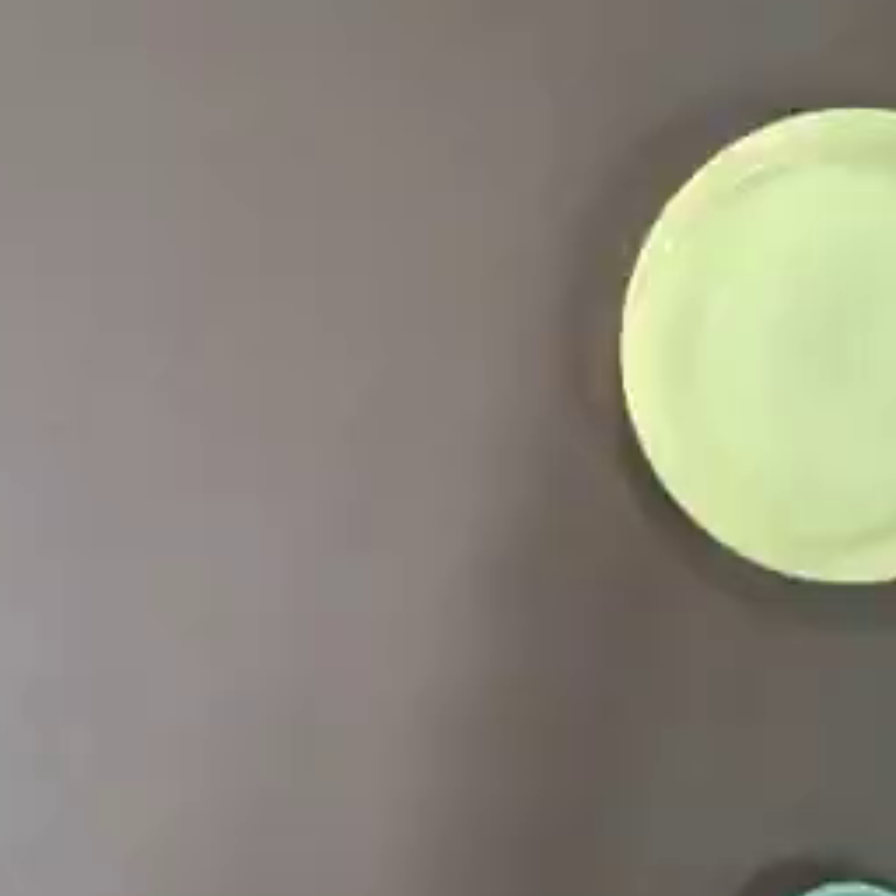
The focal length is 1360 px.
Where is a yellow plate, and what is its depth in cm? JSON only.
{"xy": [855, 299], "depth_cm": 54.6}
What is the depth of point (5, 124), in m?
0.544
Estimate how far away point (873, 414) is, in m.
0.547
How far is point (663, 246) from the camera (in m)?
0.535
